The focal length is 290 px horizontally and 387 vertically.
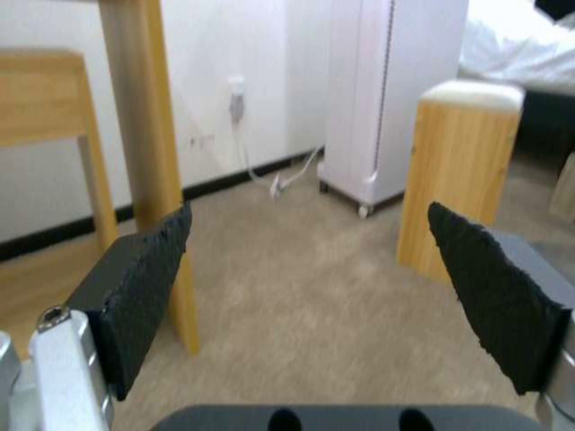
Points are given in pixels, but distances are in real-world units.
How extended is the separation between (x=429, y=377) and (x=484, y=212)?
37.3 centimetres

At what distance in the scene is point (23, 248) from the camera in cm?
102.3

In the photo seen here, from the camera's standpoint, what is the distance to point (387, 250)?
3.411ft

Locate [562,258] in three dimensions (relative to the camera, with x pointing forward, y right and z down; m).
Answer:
(0.978, 0.924, 0.107)

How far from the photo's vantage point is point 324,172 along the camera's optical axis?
138.2 centimetres

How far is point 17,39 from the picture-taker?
89.1cm

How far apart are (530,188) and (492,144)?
3.619 ft

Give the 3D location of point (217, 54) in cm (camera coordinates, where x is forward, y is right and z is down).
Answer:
(126.2, -30.8, -52.8)

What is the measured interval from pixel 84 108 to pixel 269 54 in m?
1.096

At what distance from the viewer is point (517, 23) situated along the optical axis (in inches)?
69.31

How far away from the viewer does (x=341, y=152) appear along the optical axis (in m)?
1.266

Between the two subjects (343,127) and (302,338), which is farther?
(343,127)

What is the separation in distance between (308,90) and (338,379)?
1291 mm

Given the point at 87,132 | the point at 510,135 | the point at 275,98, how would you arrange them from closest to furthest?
the point at 87,132, the point at 510,135, the point at 275,98

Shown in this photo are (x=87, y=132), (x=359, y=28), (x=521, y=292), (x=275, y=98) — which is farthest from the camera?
(x=275, y=98)

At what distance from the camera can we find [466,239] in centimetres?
10.0

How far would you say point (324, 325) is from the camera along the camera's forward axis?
76.2 centimetres

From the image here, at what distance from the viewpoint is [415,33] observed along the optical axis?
1067mm

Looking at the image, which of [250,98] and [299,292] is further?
[250,98]

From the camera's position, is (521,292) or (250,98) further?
(250,98)

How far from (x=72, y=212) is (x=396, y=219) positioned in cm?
128.0

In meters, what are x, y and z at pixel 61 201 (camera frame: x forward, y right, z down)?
(1.071, -0.841, -0.043)

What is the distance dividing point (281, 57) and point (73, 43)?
0.870 m
